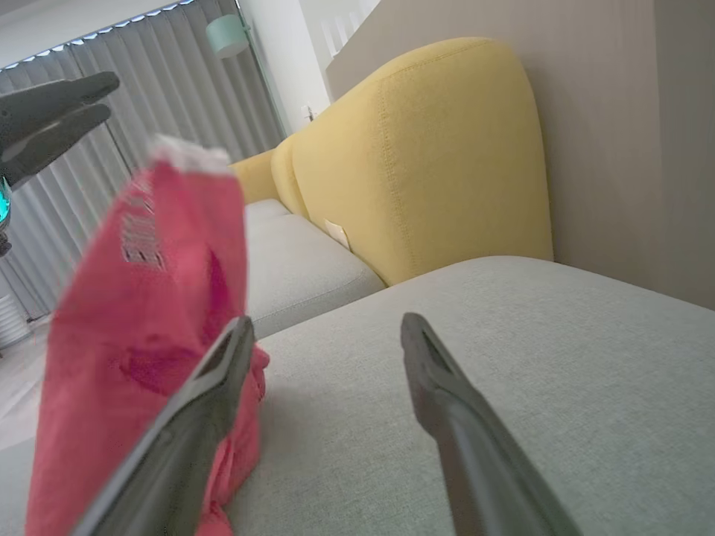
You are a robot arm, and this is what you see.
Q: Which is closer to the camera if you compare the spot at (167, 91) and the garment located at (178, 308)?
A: The garment located at (178, 308) is the nearer one.
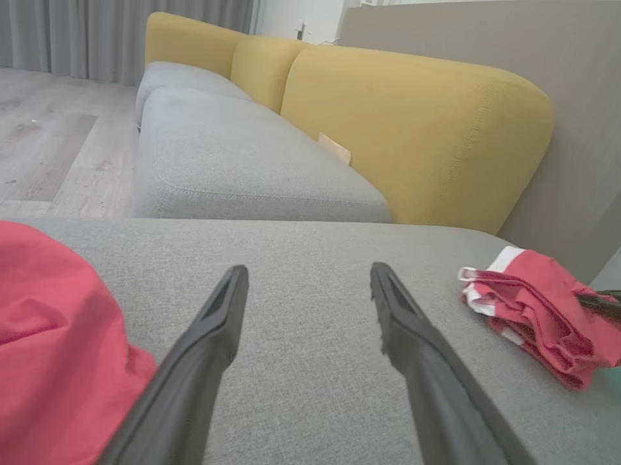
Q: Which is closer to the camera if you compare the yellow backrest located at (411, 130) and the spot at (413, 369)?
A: The spot at (413, 369) is the nearer one.
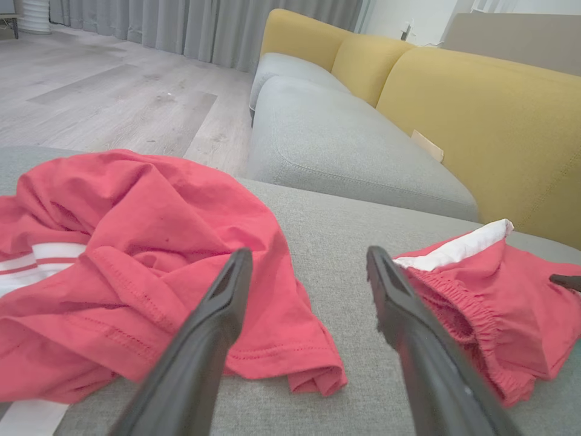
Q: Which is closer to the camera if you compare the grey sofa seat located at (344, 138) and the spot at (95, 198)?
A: The spot at (95, 198) is the nearer one.
